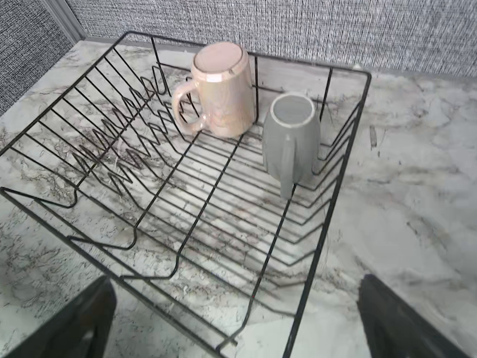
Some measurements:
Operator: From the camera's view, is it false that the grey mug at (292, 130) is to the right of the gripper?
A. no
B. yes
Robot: A.
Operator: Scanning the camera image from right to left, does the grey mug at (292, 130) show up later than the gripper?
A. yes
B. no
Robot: B.
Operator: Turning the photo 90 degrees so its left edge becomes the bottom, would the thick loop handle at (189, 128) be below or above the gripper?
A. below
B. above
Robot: A.
